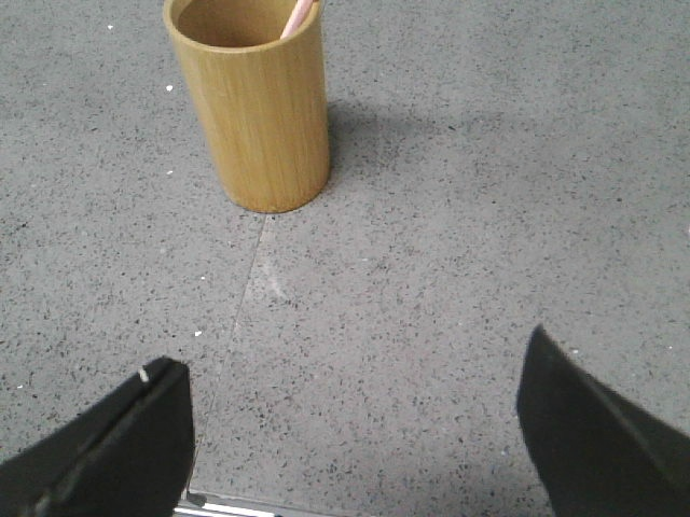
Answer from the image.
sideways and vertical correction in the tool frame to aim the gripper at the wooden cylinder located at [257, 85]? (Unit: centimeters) It's 4.8 cm to the left and 5.2 cm up.
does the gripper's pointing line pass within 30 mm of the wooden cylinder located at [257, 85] No.
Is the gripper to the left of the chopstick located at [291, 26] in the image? No.
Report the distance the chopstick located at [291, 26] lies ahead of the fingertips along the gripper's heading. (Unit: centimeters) Still 21.4 cm.
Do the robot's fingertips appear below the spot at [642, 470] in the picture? No.
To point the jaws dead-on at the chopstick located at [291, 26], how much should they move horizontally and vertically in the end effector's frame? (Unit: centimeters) In the tool frame, pointing the fingers straight at the chopstick located at [291, 26] calls for a shift of 3.2 cm to the left and 8.1 cm up.
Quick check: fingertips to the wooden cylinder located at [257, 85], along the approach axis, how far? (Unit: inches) Looks like 7.5 in.
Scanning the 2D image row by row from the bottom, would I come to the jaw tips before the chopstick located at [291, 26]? Yes.
